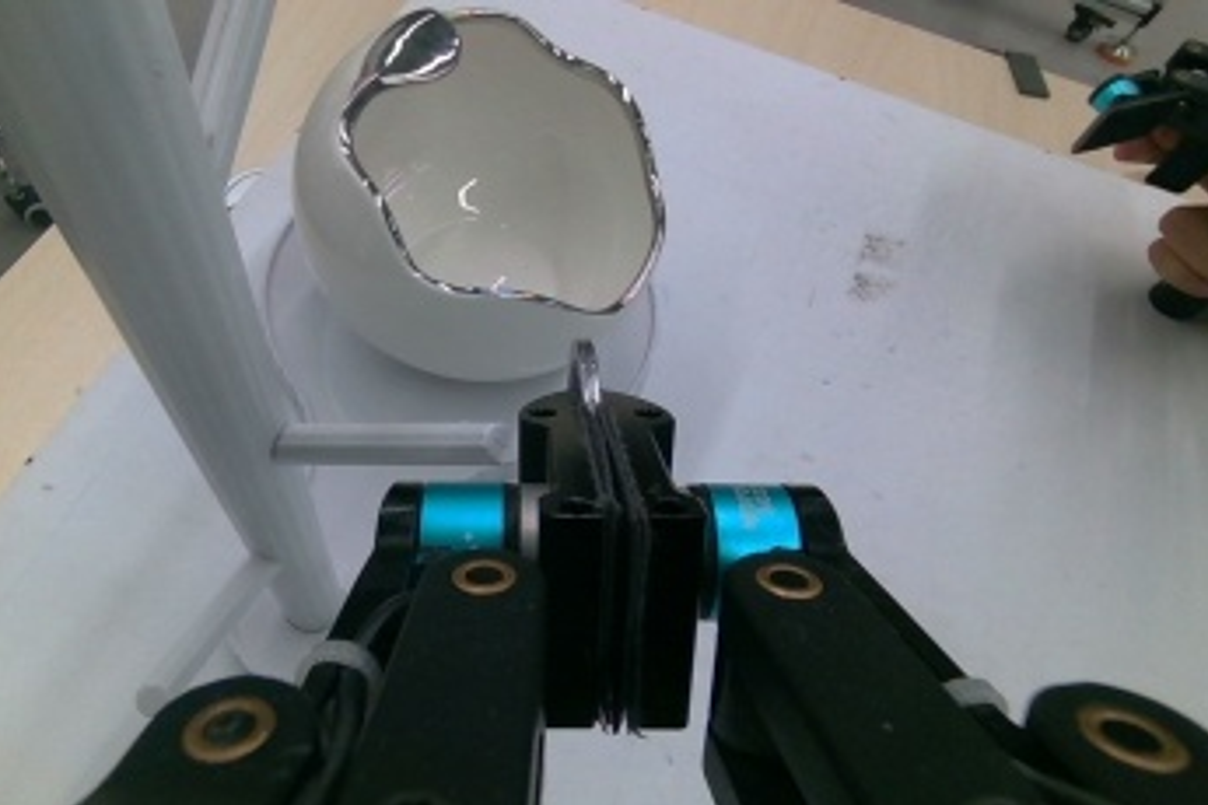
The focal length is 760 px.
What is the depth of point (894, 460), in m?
0.324
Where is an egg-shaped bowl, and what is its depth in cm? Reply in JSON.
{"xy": [502, 194], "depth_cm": 31.6}
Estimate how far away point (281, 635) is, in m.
0.246
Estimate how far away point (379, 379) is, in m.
0.295
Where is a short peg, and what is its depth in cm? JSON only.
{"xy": [386, 442], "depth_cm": 12.8}
